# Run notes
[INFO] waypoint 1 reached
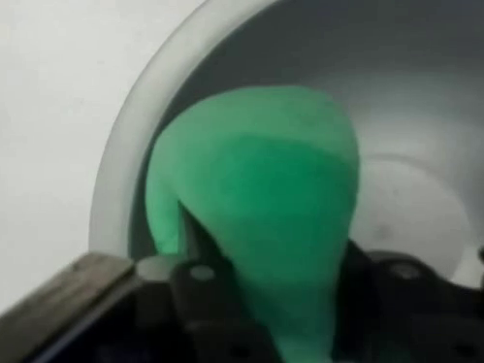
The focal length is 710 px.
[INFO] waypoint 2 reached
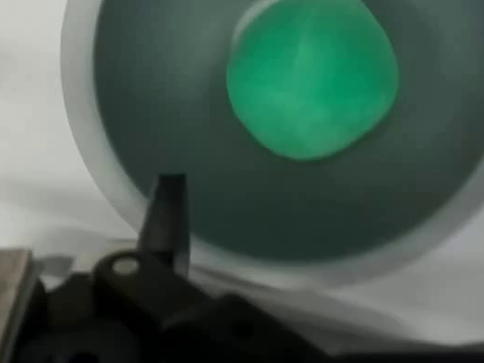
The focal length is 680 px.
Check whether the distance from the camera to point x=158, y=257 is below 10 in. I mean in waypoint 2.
yes

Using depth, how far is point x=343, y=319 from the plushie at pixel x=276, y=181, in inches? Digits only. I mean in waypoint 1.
1.2

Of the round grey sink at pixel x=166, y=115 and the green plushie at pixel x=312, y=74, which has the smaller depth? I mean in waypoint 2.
green plushie

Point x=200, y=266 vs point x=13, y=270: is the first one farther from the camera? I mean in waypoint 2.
yes

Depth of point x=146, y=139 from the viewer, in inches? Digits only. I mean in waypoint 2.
9.2

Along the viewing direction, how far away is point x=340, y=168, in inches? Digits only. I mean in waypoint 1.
6.0

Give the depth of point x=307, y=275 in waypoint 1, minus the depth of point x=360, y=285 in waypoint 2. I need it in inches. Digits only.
-4.1

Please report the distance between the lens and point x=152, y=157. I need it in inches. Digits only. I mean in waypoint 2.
9.2

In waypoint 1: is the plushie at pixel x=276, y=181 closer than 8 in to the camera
yes

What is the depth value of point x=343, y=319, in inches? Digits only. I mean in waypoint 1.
5.3

